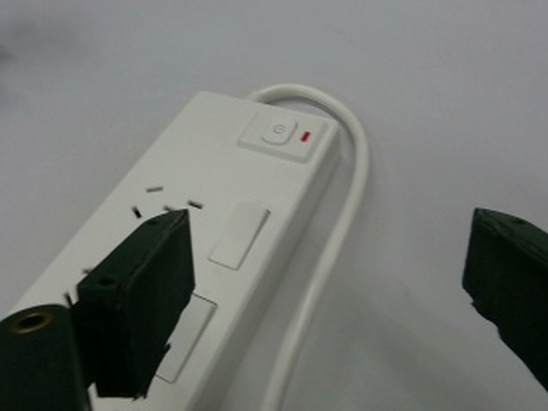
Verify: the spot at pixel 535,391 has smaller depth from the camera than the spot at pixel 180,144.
Yes
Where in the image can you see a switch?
276,134
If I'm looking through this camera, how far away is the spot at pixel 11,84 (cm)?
29.6 centimetres
